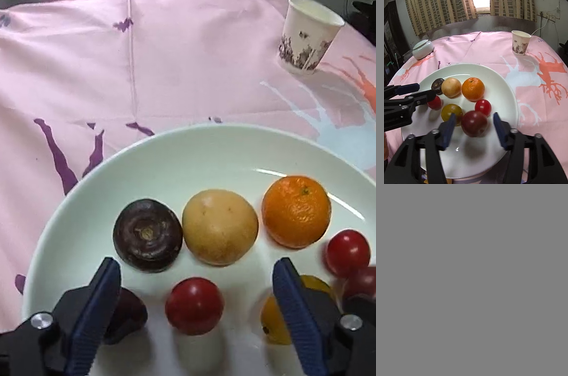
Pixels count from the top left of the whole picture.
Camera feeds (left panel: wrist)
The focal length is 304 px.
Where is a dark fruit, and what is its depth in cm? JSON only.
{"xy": [148, 235], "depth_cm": 16.8}
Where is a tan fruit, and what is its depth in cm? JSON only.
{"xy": [220, 227], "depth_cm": 16.6}
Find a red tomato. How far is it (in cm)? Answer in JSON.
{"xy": [195, 305], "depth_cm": 14.0}
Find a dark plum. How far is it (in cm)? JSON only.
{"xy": [124, 315], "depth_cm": 13.8}
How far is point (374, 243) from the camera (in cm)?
19.5
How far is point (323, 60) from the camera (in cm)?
37.0
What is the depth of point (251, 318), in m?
0.17
